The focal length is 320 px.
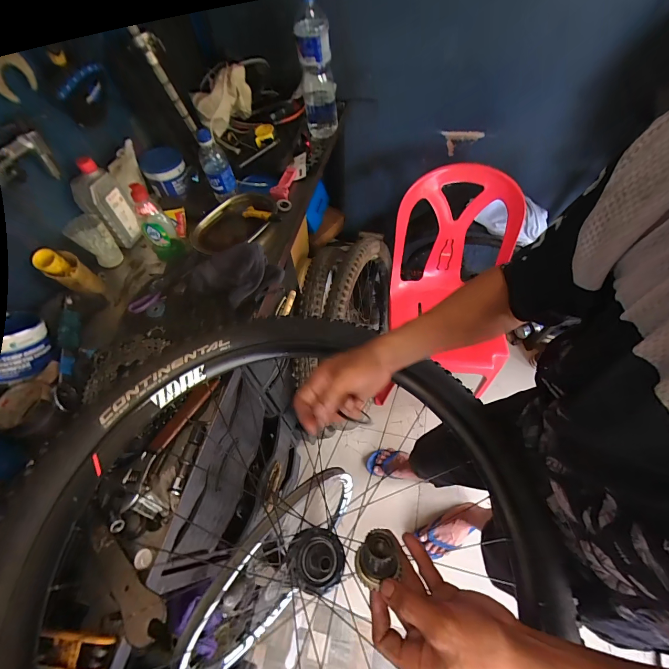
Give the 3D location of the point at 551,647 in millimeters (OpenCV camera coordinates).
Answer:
(186, 269, 274)

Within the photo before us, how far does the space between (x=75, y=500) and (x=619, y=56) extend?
1527mm

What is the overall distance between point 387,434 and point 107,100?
1.302 m

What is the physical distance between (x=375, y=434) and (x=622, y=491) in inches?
42.46

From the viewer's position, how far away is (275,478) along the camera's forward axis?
780mm

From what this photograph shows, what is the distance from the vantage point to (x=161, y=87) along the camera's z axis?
29.10 inches

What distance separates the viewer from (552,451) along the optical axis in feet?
1.209

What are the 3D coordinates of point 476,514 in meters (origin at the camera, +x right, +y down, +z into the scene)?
(0.470, 0.595, 1.056)

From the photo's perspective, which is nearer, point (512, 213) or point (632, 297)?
point (632, 297)

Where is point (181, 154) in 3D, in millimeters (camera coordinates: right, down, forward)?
(-404, -476, 842)

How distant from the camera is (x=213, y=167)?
0.753 meters

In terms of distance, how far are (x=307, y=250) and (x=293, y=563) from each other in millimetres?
1030

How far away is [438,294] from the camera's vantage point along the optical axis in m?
1.184

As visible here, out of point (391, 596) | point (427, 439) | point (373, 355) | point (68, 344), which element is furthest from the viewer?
point (427, 439)

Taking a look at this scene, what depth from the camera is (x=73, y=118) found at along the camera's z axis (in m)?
0.618

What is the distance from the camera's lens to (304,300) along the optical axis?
0.877 meters

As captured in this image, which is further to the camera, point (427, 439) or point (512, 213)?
point (512, 213)

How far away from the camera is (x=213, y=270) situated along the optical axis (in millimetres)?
626

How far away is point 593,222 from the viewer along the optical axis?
0.795 feet

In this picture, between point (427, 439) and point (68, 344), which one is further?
point (427, 439)

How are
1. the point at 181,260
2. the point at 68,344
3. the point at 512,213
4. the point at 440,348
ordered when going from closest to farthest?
1. the point at 440,348
2. the point at 68,344
3. the point at 181,260
4. the point at 512,213

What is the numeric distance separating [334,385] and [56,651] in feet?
1.456

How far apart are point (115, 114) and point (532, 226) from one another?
3.942 feet
